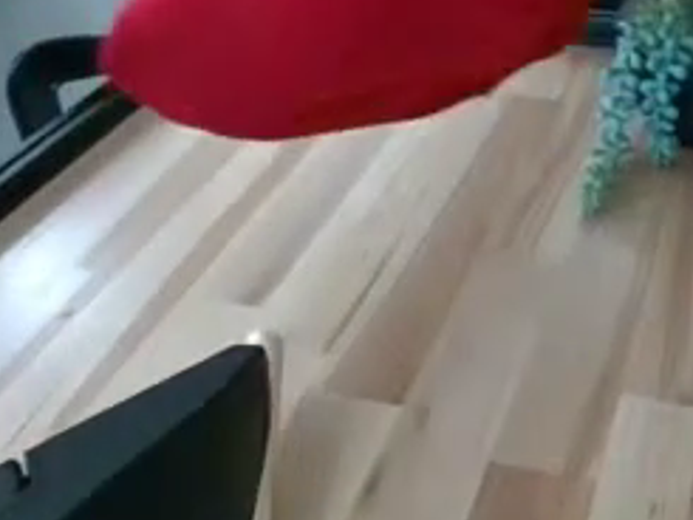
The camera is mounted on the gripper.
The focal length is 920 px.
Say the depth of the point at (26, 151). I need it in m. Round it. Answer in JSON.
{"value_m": 0.60}
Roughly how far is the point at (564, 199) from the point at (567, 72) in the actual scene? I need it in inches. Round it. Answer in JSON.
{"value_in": 7}
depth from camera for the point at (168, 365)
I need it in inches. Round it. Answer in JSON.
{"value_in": 17}
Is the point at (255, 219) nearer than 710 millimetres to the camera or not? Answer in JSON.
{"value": true}
